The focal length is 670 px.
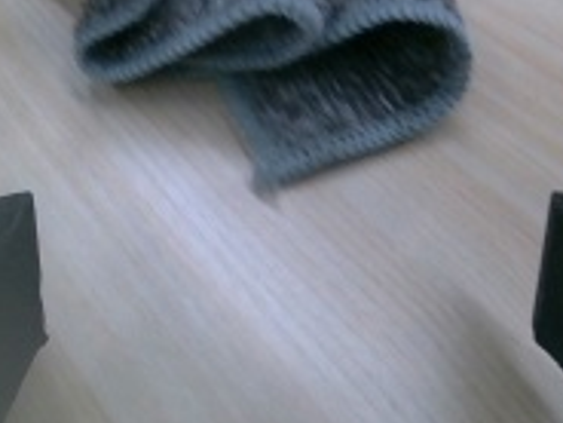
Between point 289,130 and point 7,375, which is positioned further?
point 289,130

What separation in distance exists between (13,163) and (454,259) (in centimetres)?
8.7

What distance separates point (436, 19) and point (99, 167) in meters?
0.069

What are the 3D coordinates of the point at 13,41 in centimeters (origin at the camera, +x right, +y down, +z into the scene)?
(-6.0, -3.8, 14.4)

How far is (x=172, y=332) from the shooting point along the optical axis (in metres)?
0.115

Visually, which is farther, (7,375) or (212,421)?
(212,421)

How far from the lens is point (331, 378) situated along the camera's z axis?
0.369 ft

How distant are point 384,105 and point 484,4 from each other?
1.66 inches

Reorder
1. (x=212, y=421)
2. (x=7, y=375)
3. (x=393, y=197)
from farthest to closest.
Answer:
(x=393, y=197) → (x=212, y=421) → (x=7, y=375)

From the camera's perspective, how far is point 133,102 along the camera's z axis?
138mm

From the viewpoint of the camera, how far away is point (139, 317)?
116 millimetres

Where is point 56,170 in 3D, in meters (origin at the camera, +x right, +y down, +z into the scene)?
(-0.045, -0.008, 0.129)

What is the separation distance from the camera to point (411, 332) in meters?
0.117

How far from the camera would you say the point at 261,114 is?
13.5 centimetres

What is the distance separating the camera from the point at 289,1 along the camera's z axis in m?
0.113

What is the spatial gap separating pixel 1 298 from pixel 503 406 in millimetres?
80

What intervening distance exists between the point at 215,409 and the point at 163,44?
0.221 feet

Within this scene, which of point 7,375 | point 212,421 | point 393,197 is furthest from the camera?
point 393,197

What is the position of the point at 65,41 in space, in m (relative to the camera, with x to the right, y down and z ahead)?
(-0.049, -0.038, 0.145)

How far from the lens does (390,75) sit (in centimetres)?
13.9

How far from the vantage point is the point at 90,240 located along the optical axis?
0.122 metres

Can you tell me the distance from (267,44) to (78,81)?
4.3 cm

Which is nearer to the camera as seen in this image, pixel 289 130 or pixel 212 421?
pixel 212 421
